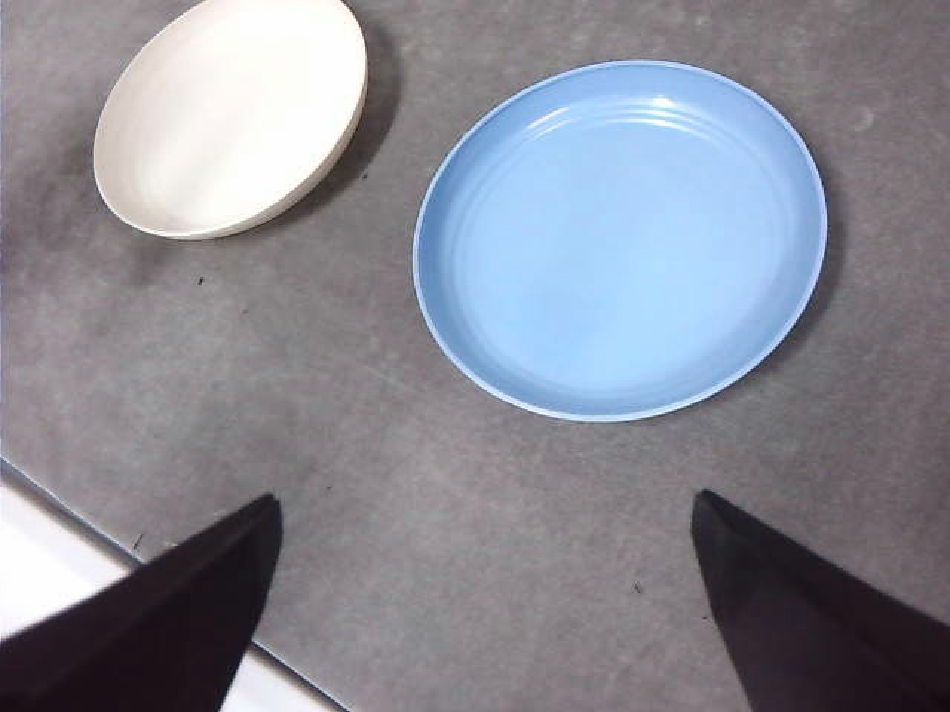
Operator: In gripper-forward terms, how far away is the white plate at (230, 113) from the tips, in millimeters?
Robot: The white plate at (230, 113) is 385 mm ahead.
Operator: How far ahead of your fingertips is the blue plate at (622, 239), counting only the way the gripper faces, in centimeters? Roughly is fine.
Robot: Still 24 cm.
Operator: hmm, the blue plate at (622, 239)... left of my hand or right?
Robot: Hmm, right.
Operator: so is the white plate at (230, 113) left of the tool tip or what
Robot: Yes
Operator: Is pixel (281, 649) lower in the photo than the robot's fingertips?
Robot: Yes.
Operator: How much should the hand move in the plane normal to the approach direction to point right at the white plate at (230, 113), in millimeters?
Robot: It's 175 mm to the left and 59 mm up in the gripper's frame.
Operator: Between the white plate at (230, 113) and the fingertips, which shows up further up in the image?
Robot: The white plate at (230, 113) is further up in the image.
